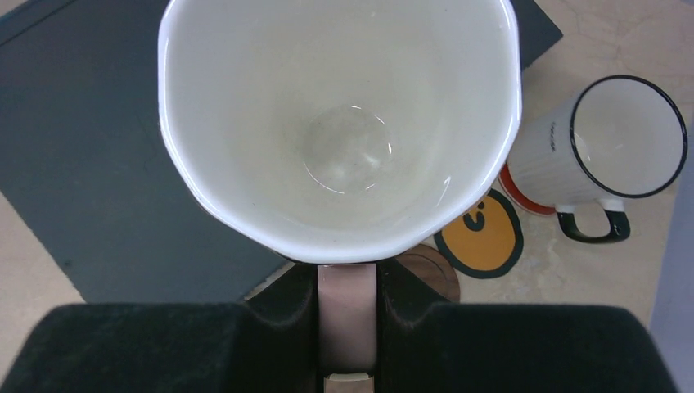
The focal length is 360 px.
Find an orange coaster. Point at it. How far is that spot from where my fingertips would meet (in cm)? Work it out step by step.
Where the fingertips would meet: at (349, 238), depth ~ 15.0 cm
Orange coaster: at (480, 239), depth ~ 32.9 cm
Ahead = object depth - fingertip depth = 32.9 - 15.0 = 17.9 cm
Right of the fingertips ~ 11.9 cm
Down from the fingertips ~ 1.9 cm
Total distance = sqrt(ahead**2 + right**2 + down**2) = sqrt(17.9**2 + 11.9**2 + 1.9**2) = 21.6 cm
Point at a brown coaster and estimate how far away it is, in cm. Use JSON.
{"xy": [422, 259], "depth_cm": 31.8}
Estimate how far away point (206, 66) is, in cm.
7.9
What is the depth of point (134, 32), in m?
0.28
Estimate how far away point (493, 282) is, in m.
0.33
